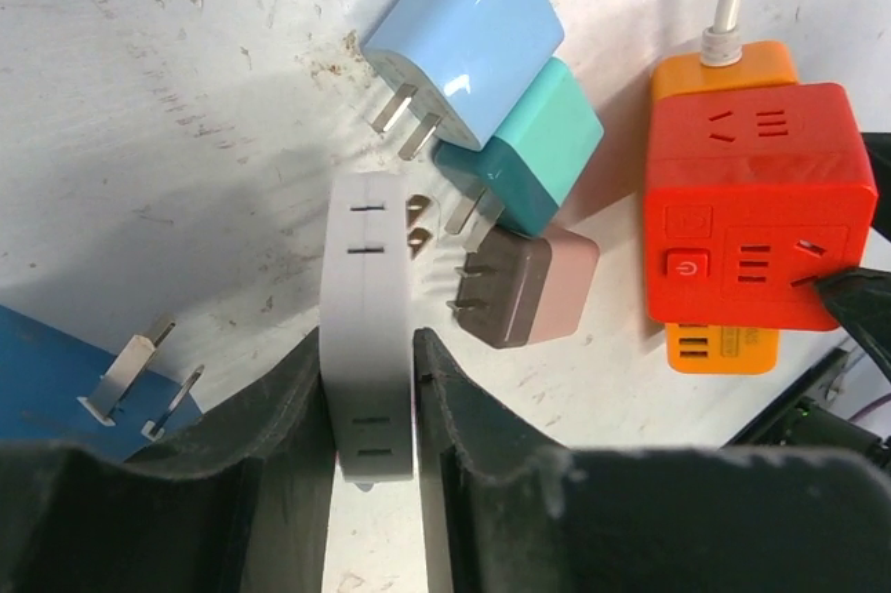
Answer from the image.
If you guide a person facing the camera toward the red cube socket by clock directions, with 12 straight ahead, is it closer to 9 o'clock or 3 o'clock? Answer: 9 o'clock
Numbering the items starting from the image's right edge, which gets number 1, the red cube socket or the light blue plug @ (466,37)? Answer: The red cube socket
